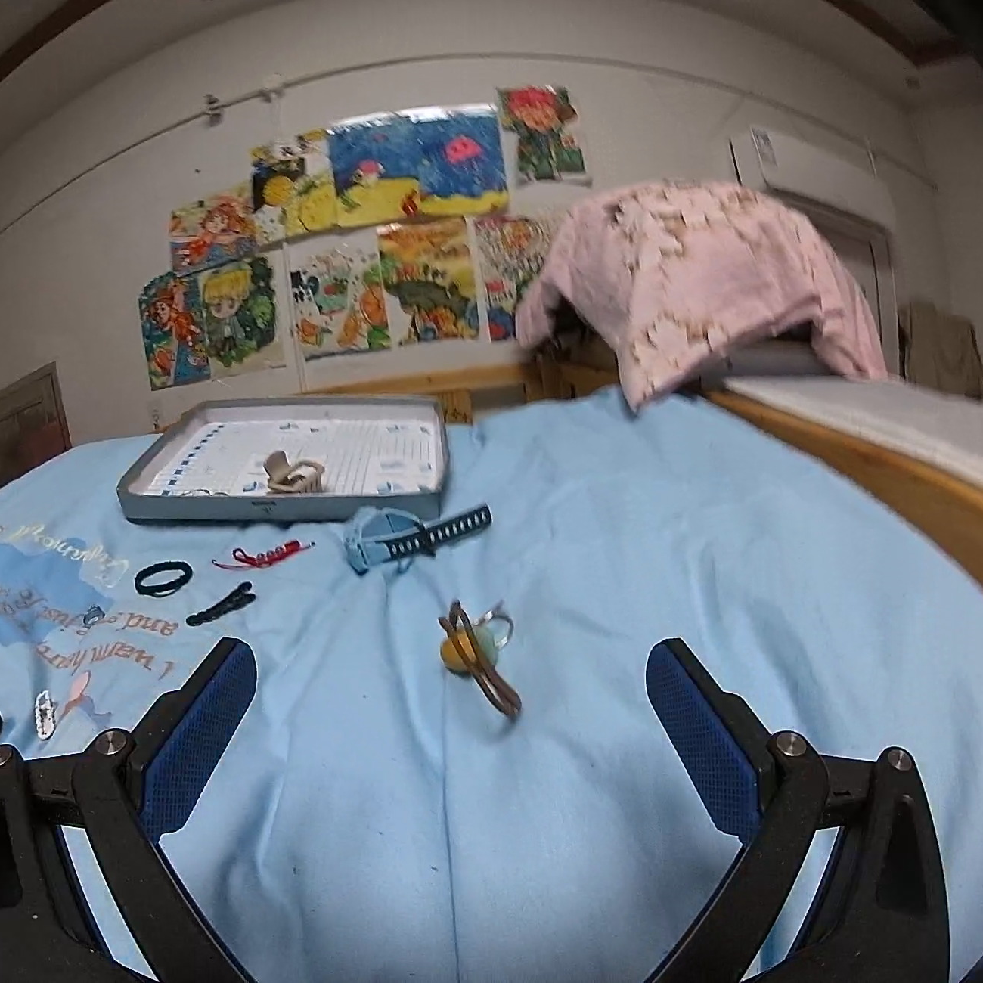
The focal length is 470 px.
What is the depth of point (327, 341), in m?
1.247
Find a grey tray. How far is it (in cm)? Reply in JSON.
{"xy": [201, 509], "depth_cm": 40.2}
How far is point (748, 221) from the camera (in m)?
0.458
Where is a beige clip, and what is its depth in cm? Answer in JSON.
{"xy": [291, 472], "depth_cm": 43.8}
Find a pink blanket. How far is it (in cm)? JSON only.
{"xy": [701, 279], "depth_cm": 46.4}
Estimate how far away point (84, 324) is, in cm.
117.5
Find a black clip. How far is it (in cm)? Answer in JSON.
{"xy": [221, 605], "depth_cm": 29.7}
